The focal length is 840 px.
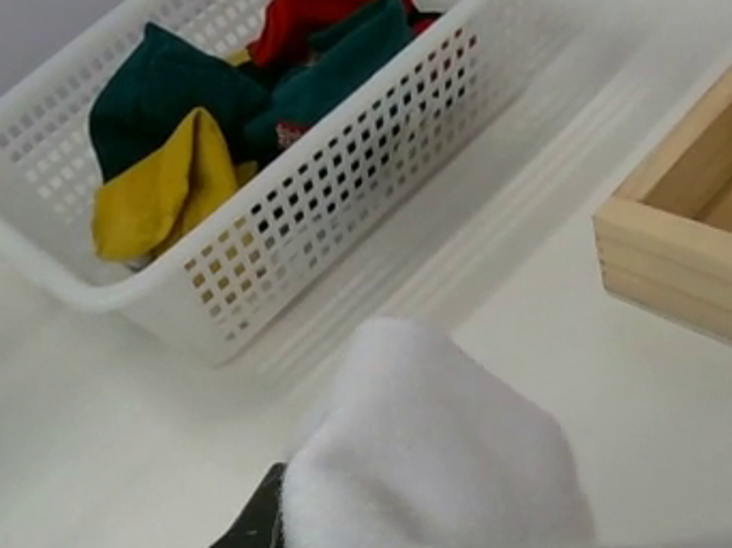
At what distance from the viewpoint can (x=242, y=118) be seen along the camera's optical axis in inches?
18.91

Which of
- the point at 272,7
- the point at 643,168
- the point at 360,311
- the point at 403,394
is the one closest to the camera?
the point at 403,394

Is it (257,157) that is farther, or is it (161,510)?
(257,157)

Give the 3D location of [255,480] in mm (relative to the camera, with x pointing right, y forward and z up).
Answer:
(-54, 400, -101)

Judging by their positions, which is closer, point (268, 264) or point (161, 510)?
point (161, 510)

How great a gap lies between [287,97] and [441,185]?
0.106 m

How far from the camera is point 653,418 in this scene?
35.8 centimetres

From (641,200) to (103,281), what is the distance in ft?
1.041

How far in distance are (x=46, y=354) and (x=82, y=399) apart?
59mm

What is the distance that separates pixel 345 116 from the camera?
40.5 cm

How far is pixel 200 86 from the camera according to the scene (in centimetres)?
47.3

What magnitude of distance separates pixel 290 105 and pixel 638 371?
0.763 feet

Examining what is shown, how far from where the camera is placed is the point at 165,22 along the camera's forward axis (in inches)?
23.51

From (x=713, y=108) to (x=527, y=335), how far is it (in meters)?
0.134

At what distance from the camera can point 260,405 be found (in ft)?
1.425

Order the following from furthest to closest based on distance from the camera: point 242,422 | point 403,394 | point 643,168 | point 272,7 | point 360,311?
point 272,7 > point 360,311 > point 242,422 > point 643,168 > point 403,394

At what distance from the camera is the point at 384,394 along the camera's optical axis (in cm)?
12.7

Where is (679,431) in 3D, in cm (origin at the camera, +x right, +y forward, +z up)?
(13.0, 35.0, -6.6)

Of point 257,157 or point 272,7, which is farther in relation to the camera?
point 272,7

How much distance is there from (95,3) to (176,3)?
0.808 ft

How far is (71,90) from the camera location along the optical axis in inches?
22.31

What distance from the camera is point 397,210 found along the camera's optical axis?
509 millimetres

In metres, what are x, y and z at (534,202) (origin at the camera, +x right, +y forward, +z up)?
(0.092, 0.476, 0.039)
